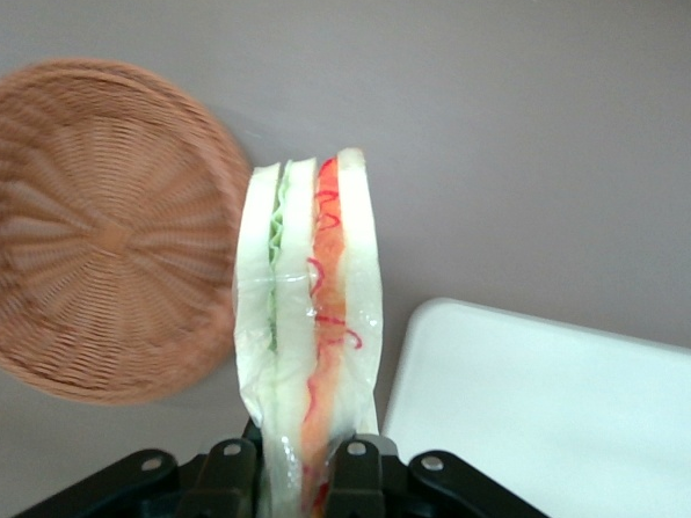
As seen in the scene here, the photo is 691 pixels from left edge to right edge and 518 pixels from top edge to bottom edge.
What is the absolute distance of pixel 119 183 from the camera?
40.8 centimetres

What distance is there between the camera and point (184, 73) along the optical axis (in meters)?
0.407

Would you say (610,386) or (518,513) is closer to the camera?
(518,513)

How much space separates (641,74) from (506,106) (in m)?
0.123

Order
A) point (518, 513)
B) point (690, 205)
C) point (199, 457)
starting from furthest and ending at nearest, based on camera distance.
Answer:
point (690, 205)
point (199, 457)
point (518, 513)

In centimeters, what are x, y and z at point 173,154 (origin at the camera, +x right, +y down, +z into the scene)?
(-15.5, -9.4, 40.3)

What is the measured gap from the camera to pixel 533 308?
0.436 metres

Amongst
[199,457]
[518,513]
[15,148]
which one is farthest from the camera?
[15,148]

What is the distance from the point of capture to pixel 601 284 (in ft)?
1.419

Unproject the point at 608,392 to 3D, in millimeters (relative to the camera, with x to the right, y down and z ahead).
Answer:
(262, 133, 445)

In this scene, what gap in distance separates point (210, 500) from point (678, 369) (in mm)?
505

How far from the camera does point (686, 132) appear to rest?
413mm

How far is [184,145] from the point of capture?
401 millimetres

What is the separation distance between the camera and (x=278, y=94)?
0.410 metres

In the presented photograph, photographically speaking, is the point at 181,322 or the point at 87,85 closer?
the point at 87,85

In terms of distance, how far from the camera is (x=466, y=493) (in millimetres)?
97

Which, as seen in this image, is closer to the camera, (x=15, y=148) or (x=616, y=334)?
(x=15, y=148)

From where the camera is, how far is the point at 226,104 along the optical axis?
0.411 metres

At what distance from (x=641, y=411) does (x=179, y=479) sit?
0.489 m

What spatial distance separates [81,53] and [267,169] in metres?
0.338

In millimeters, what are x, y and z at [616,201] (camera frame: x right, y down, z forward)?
(253, -54, 422)

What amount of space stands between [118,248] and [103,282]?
0.119ft

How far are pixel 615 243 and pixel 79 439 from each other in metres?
0.570
